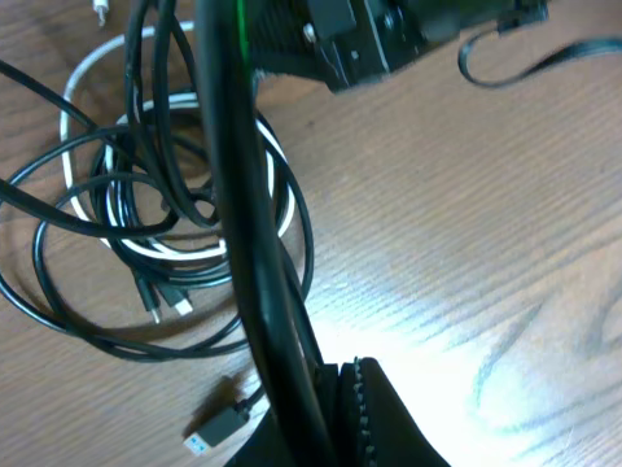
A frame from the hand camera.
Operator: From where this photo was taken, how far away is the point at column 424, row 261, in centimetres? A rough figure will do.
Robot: about 25 cm
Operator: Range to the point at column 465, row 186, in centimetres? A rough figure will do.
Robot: about 25 cm
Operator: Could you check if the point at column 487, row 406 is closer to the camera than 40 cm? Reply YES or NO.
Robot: YES
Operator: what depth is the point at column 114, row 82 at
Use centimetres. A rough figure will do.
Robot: about 23 cm
